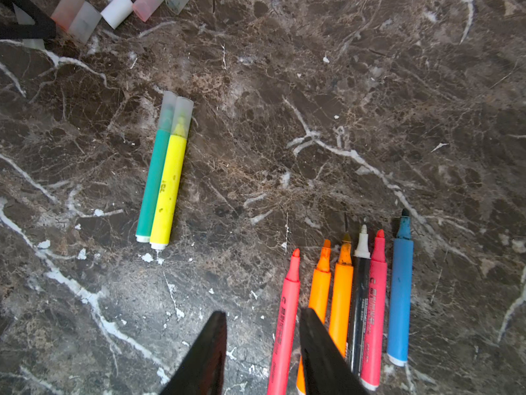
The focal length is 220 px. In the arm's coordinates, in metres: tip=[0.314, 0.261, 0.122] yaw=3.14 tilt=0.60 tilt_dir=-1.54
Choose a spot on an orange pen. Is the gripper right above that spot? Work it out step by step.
Orange pen: at (321, 278)
Spot straight below the gripper: (266, 272)
Error right in the image ~ 0.048 m
Error up in the image ~ -0.002 m
Image right, in the arm's axes = (cos(yaw), sin(yaw)) = (cos(3.14), sin(3.14)) = (-1.000, 0.002)
Image up, in the arm's axes = (-sin(yaw), cos(yaw)) = (-0.002, -1.000)
Move = error right * image right + error up * image up = 0.048 * (-1.000, 0.002) + (-0.002) * (-0.002, -1.000) = (-0.048, 0.002) m
New position = tip + move = (0.314, 0.261) + (-0.048, 0.002) = (0.266, 0.263) m
Distance to move = sqrt((-0.048)**2 + 0.002**2) = 0.048 m
Lined up (within 0.02 m)? 0.048 >= 0.02, so no
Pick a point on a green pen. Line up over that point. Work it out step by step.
Green pen: at (157, 162)
Spot straight below the gripper: (266, 272)
Error right in the image ~ -0.101 m
Error up in the image ~ 0.094 m
Image right, in the arm's axes = (cos(yaw), sin(yaw)) = (cos(3.14), sin(3.14)) = (-1.000, 0.002)
Image up, in the arm's axes = (-sin(yaw), cos(yaw)) = (-0.002, -1.000)
Move = error right * image right + error up * image up = -0.101 * (-1.000, 0.002) + 0.094 * (-0.002, -1.000) = (0.101, -0.094) m
New position = tip + move = (0.314, 0.261) + (0.101, -0.094) = (0.415, 0.167) m
Distance to move = sqrt(0.101**2 + (-0.094)**2) = 0.138 m
Already lined up (within 0.02 m)? 0.138 >= 0.02, so no
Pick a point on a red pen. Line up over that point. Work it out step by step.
Red pen: at (284, 335)
Spot straight below the gripper: (266, 272)
Error right in the image ~ 0.016 m
Error up in the image ~ -0.046 m
Image right, in the arm's axes = (cos(yaw), sin(yaw)) = (cos(3.14), sin(3.14)) = (-1.000, 0.002)
Image up, in the arm's axes = (-sin(yaw), cos(yaw)) = (-0.002, -1.000)
Move = error right * image right + error up * image up = 0.016 * (-1.000, 0.002) + (-0.046) * (-0.002, -1.000) = (-0.016, 0.046) m
New position = tip + move = (0.314, 0.261) + (-0.016, 0.046) = (0.298, 0.307) m
Distance to move = sqrt((-0.016)**2 + 0.046**2) = 0.049 m
Already lined up (within 0.02 m)? 0.049 >= 0.02, so no
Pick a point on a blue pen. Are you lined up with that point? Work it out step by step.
Blue pen: at (402, 249)
Spot straight below the gripper: (266, 272)
Error right in the image ~ 0.120 m
Error up in the image ~ 0.022 m
Image right, in the arm's axes = (cos(yaw), sin(yaw)) = (cos(3.14), sin(3.14)) = (-1.000, 0.002)
Image up, in the arm's axes = (-sin(yaw), cos(yaw)) = (-0.002, -1.000)
Move = error right * image right + error up * image up = 0.120 * (-1.000, 0.002) + 0.022 * (-0.002, -1.000) = (-0.120, -0.022) m
New position = tip + move = (0.314, 0.261) + (-0.120, -0.022) = (0.194, 0.239) m
Distance to move = sqrt((-0.120)**2 + (-0.022)**2) = 0.122 m
Lined up (within 0.02 m)? 0.122 >= 0.02, so no
